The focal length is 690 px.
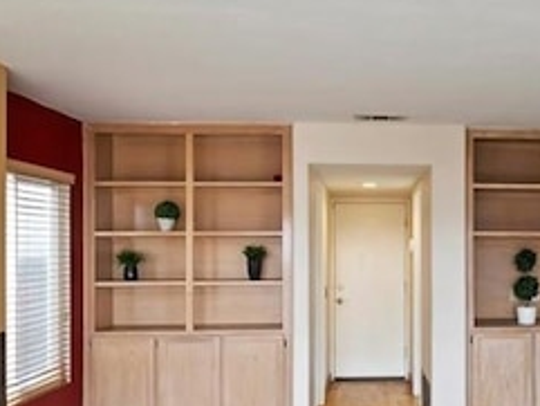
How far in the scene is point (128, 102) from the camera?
4.71 m

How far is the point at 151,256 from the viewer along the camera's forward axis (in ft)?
19.0

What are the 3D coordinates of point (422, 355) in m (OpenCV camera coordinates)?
(1.39, 1.39, 6.10)

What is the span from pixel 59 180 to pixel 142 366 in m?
1.47

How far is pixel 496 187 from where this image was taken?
5219 mm

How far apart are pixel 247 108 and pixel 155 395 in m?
2.27

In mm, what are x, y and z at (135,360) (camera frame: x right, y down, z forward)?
(-961, 1182, 5423)

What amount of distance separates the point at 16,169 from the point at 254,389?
2.22 metres

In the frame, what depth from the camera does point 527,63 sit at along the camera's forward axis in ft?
10.8

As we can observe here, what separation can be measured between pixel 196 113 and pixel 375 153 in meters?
1.31

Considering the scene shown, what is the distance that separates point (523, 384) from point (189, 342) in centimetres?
259

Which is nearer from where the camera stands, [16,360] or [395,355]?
[16,360]

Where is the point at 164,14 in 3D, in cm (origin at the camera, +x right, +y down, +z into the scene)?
(-38, -72, 289)

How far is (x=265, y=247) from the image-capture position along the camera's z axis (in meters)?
5.62

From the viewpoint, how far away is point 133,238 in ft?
19.1

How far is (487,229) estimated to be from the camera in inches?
218

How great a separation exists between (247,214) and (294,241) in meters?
0.69

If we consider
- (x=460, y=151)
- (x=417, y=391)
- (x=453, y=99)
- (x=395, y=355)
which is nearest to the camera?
(x=453, y=99)

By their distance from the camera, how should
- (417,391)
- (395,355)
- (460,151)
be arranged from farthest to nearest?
(395,355) → (417,391) → (460,151)

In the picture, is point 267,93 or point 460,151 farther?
point 460,151

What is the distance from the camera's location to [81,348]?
544cm

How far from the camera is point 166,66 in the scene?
3.71 metres

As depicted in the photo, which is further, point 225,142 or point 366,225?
point 366,225
